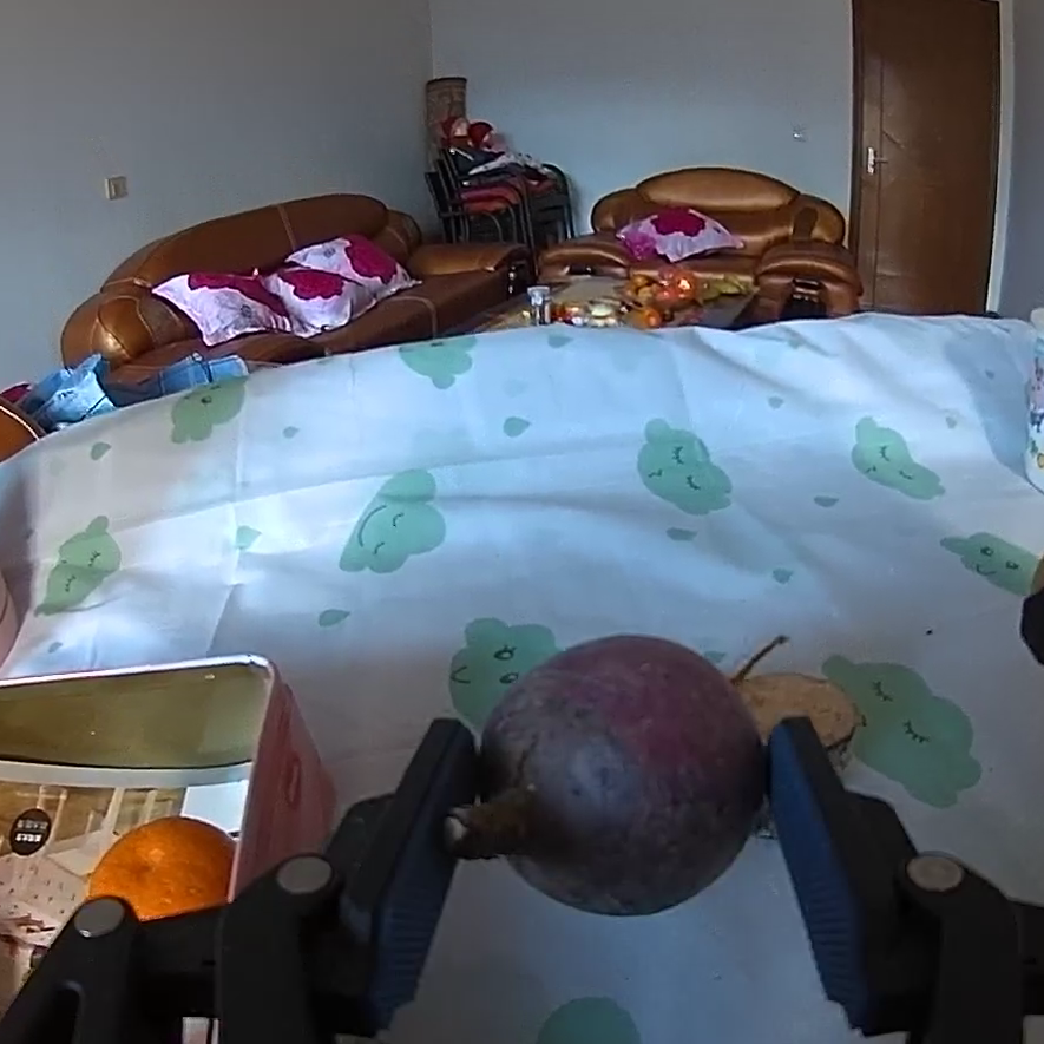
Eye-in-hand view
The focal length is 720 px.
- Okay, the gold tin box seen at (198, 711) versus the dark wrinkled fruit seen at (624, 759): which one's closer to the camera?
- The dark wrinkled fruit is in front.
